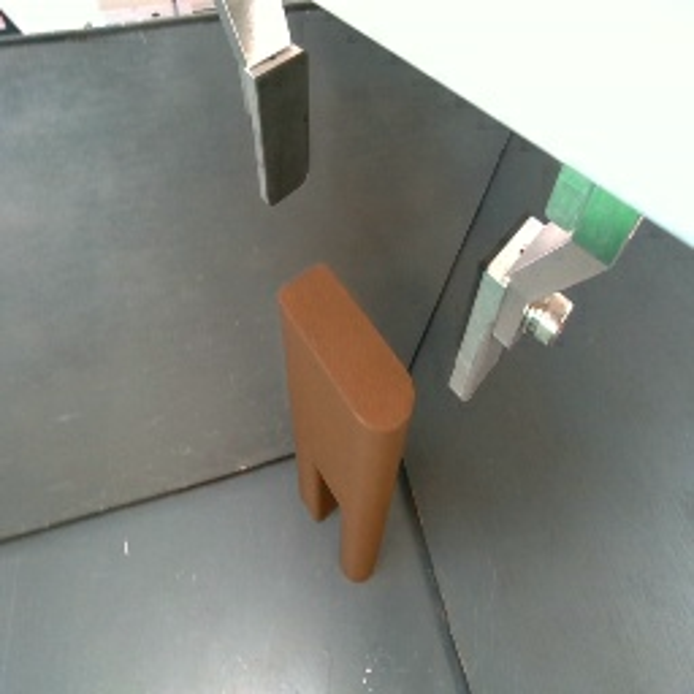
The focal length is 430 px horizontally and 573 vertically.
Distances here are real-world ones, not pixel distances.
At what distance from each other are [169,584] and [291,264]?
0.167 m

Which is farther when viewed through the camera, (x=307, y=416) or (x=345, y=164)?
(x=345, y=164)

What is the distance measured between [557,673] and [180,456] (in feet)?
0.756

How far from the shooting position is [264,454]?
0.287 metres

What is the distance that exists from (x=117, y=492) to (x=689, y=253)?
1.106ft

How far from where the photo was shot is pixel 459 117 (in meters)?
0.279

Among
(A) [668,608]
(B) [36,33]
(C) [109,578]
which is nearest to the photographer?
(A) [668,608]

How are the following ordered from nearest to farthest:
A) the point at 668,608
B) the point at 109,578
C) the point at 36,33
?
1. the point at 668,608
2. the point at 36,33
3. the point at 109,578

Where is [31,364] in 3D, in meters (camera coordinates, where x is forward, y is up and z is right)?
(0.249, -0.006, -0.182)

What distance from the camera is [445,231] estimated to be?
290mm

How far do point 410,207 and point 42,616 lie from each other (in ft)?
0.969

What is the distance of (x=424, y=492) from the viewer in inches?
10.70

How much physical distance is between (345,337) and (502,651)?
0.162 m

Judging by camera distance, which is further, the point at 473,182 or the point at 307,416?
the point at 473,182

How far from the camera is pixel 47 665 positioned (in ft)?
0.781

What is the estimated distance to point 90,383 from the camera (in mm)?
257

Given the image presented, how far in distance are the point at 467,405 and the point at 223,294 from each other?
161mm

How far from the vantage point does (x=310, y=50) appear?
0.254m

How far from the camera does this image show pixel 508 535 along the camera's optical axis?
232 mm

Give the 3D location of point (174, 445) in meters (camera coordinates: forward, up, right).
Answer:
(0.274, -0.046, -0.106)

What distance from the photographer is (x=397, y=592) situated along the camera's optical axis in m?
0.260

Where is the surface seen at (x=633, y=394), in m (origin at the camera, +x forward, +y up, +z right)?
(0.208, -0.016, 0.146)
